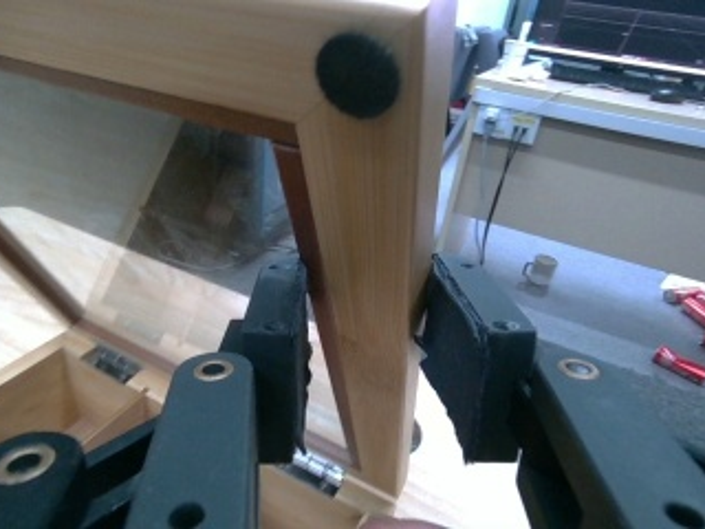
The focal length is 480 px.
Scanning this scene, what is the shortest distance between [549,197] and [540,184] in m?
0.048

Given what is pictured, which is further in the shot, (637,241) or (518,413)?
(637,241)

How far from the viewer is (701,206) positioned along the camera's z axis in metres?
1.303

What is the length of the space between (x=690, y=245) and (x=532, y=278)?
1.996ft

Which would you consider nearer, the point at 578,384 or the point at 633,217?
the point at 578,384

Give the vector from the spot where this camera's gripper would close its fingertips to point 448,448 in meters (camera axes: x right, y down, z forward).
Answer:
(0.066, 0.127, 0.239)

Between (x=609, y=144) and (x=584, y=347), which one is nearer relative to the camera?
(x=609, y=144)

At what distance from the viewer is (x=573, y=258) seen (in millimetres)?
2097

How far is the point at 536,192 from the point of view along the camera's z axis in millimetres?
1440

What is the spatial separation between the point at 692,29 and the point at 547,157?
731mm

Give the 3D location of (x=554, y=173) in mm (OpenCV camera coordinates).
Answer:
(575, -262, 1396)

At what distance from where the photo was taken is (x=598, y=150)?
1.332 meters

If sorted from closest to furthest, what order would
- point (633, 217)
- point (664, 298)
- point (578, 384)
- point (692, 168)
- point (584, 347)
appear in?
point (578, 384) → point (692, 168) → point (633, 217) → point (584, 347) → point (664, 298)

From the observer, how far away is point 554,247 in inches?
85.52

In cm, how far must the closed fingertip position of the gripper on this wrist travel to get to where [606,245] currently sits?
151.6

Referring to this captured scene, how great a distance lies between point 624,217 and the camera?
137.9cm

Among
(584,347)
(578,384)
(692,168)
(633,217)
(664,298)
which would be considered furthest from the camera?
(664,298)

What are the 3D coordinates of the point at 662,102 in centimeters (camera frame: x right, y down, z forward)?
(86.5, -45.4, 137.4)

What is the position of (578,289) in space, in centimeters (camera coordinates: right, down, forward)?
(87.1, 9.8, 189.1)

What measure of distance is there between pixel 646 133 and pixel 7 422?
1.454 metres

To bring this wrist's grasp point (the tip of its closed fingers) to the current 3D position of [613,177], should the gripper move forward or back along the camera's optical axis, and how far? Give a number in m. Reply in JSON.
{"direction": "forward", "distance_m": 1.234}

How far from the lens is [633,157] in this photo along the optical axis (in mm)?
1309

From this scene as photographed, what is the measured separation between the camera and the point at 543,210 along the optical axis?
4.779 feet

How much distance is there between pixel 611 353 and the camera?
1.580 m

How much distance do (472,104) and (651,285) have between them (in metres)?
1.189

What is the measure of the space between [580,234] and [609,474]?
1.539 m

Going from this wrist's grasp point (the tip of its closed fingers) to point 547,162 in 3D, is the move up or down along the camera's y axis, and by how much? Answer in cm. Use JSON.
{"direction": "up", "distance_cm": 29.9}
